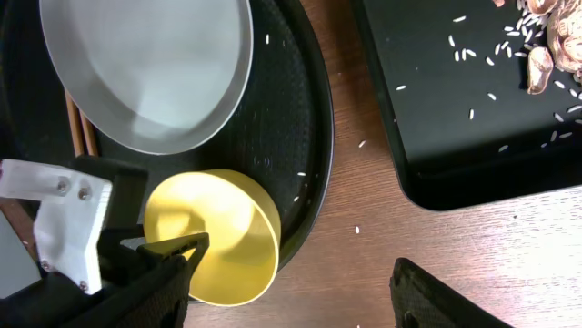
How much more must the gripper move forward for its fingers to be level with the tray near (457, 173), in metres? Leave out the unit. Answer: 0.121
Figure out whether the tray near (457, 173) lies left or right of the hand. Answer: right
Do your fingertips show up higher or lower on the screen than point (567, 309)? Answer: higher
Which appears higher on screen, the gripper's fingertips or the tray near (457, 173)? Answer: the tray near (457, 173)
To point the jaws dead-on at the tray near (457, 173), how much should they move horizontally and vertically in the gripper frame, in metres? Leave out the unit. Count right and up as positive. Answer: 0.123, -0.024
